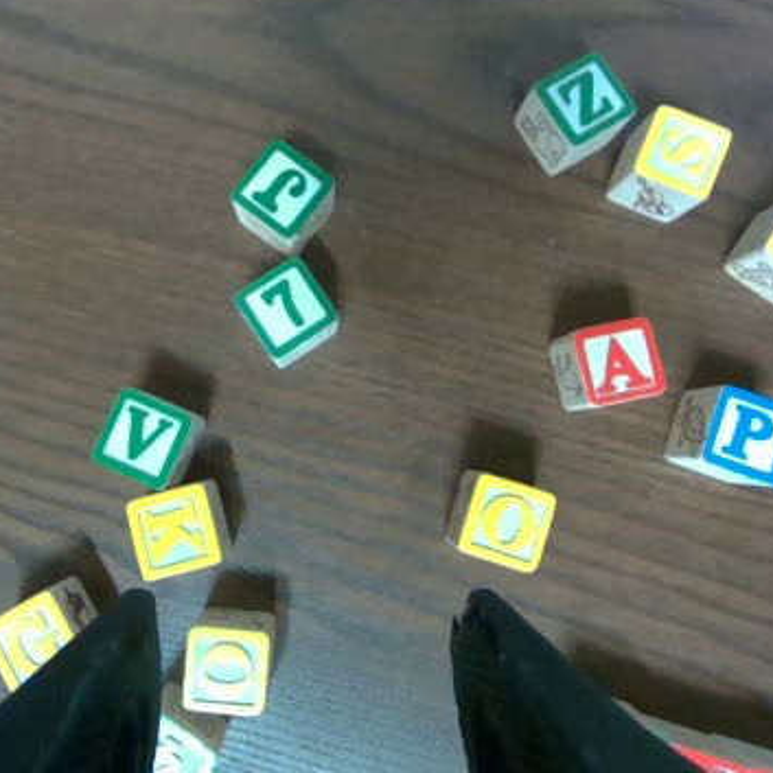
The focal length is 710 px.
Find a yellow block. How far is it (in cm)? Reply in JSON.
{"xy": [686, 141], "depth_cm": 26.9}
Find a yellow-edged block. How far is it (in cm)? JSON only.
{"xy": [180, 541], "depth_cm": 26.0}
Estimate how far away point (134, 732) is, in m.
0.085
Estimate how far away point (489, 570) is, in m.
0.286
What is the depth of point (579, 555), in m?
0.285
